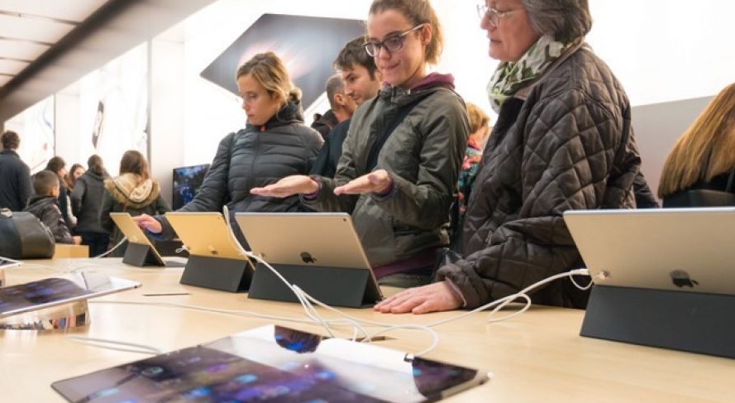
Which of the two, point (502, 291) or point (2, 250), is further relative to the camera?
point (2, 250)

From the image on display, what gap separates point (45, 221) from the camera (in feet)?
13.7

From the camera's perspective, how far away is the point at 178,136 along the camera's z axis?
6.26m

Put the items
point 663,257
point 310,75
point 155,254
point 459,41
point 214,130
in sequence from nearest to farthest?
point 663,257, point 155,254, point 459,41, point 310,75, point 214,130

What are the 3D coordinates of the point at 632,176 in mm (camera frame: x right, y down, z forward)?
(463, -43, 1199)

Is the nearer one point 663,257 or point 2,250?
point 663,257

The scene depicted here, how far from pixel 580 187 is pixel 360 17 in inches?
130

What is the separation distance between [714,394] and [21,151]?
12736mm

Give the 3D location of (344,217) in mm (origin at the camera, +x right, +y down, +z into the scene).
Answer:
(-37, 25, 1095)

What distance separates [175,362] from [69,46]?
848cm

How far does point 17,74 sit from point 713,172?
972 cm

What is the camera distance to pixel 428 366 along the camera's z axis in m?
0.44

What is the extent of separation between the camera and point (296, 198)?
2216mm

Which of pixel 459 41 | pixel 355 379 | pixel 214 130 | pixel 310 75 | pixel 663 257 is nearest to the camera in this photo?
pixel 355 379

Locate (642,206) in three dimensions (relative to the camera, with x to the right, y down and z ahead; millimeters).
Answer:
(994, 18, 2472)

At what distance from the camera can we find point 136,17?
6.43m

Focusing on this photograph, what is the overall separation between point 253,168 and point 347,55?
1.56 ft

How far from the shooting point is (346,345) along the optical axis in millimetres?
516

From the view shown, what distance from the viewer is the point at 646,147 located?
2.68 m

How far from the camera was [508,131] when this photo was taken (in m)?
1.24

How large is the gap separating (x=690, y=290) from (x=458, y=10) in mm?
2763

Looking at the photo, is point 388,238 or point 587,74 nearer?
point 587,74

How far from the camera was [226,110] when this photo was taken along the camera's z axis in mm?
5589
